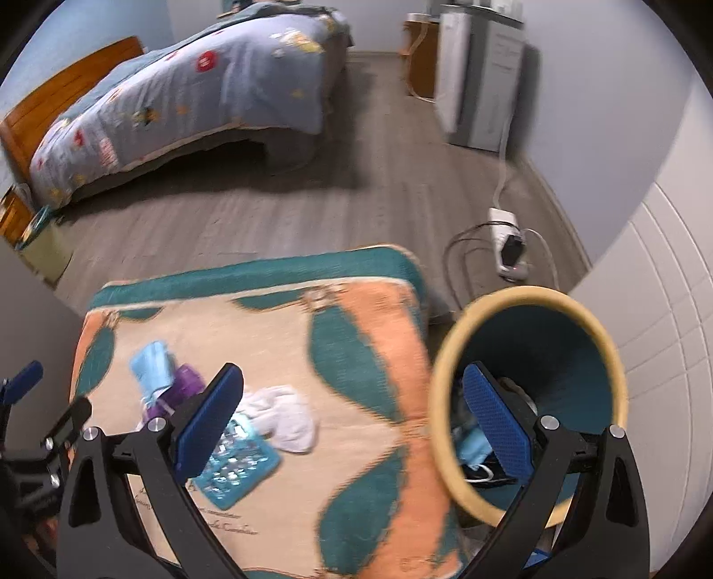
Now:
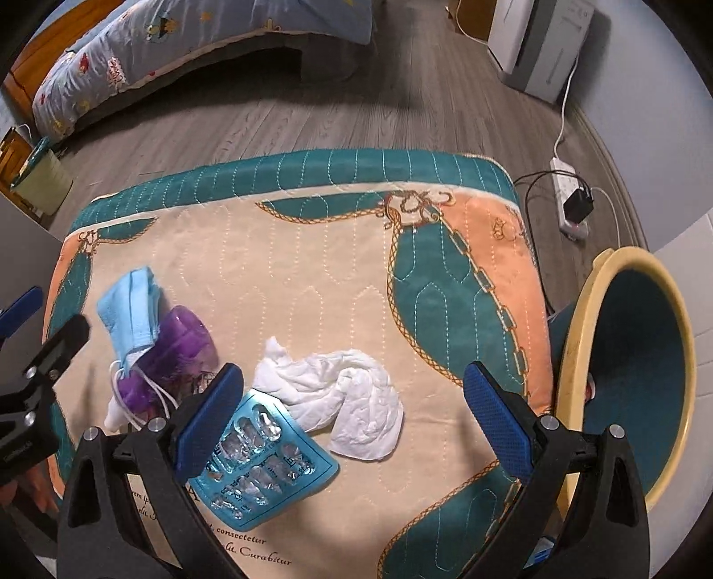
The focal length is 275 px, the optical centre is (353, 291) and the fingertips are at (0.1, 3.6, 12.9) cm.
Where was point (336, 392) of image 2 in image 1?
[275, 409]
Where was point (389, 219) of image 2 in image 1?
[306, 306]
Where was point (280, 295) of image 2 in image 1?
[244, 356]
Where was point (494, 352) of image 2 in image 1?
[374, 383]
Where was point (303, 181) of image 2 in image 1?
[256, 284]
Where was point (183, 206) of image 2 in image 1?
[182, 300]
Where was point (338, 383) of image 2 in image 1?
[276, 403]
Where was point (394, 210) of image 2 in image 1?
[308, 300]
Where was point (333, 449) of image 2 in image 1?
[276, 445]
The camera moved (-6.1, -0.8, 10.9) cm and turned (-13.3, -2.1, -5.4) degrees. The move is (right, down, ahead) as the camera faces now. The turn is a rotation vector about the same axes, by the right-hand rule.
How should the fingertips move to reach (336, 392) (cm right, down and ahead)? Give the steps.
In image 1: (275, 409)
Lens distortion: too large to triangulate
Depth by eye: about 13.6 cm
Right of the camera: about -0.9 cm
Down from the camera: about 5.2 cm
Offset = (right, down, depth) - fingertips = (-0.9, 5.2, 13.6) - (0.1, 3.6, 12.9) = (-1.0, 1.6, 0.7) cm
Is that point where the fingertips would close? maybe
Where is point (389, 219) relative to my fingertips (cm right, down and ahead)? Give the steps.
In image 1: (306, 306)
Lens distortion: small
Corrected for the turn = (306, 306) rotated by (13.3, 2.1, 5.4) degrees = (317, 238)
Disparity in x = 317 - 389 = -72 px
Pixels from centre = 317 - 353 = -36 px
Depth = (focal length * move right - pixels from centre * move ahead) / disparity = (275 * (-6.1) - (-36) * 10.9) / (-72) = (-1677.5 - (-392.4)) / (-72) = -1285.1 / (-72) = 17.8 cm
Right of the camera: about 2.5 cm
Down from the camera: about -4.9 cm
Offset = (right, down, depth) - fingertips = (2.5, -4.9, 17.8) - (0.1, 3.6, 12.9) = (2.4, -8.5, 4.9) cm
Is that point where the fingertips would close? no
